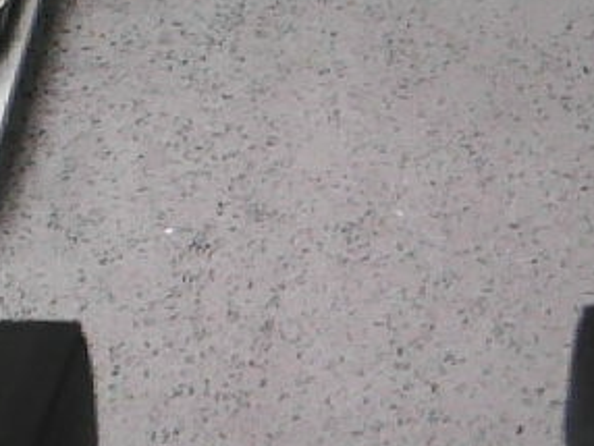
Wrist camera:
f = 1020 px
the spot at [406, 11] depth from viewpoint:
39 cm
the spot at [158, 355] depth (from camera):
32 cm
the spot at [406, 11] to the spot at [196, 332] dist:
15 cm
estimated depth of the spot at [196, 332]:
32 cm
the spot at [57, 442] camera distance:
10 cm
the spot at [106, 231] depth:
34 cm
